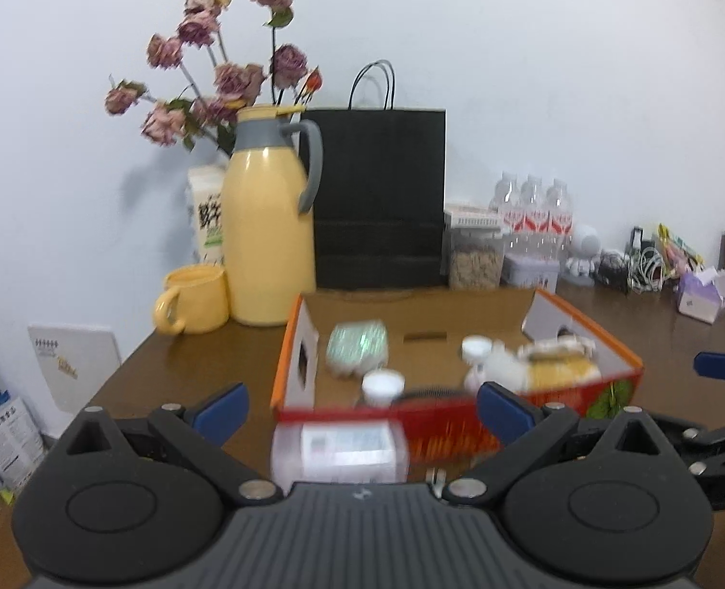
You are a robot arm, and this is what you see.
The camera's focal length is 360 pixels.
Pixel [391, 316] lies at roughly 45.6 centimeters from the camera.
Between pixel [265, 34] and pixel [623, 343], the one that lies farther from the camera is pixel [265, 34].
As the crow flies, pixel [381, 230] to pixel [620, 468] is 58.2 centimeters.
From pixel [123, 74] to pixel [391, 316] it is 81.0 centimeters.
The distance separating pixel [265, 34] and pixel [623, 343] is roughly 86.6 centimeters.
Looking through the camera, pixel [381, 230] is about 61.7 centimeters away.
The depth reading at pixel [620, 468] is 5.5 centimeters.
